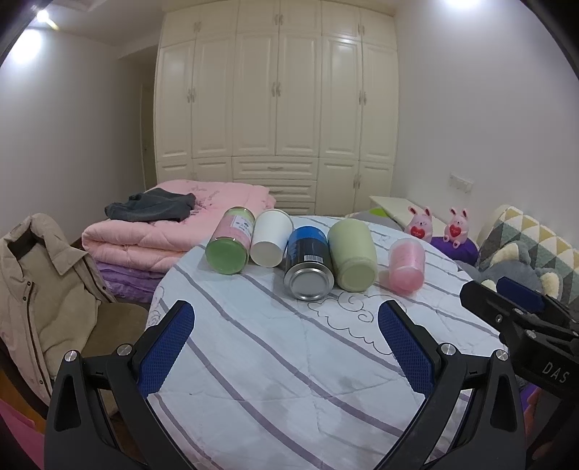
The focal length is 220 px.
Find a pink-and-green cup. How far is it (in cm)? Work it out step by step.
Location: (230, 246)
Edge pixels: (214, 231), (249, 249)
Apparent span = √((249 − 214)² + (249 − 231)²) = 39 px
Physical span ≈ 6.0 cm
Distance from the camera = focal length × physical span ÷ apparent span = 220 × 6.0 ÷ 39 = 33.8 cm
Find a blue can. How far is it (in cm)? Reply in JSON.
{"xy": [308, 262], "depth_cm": 26.8}
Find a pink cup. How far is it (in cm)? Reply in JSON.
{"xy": [406, 269], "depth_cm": 27.7}
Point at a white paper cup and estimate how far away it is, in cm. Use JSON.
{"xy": [270, 238], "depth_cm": 34.4}
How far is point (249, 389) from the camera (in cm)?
16.6
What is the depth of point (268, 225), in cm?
36.7
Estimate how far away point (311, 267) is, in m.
0.269
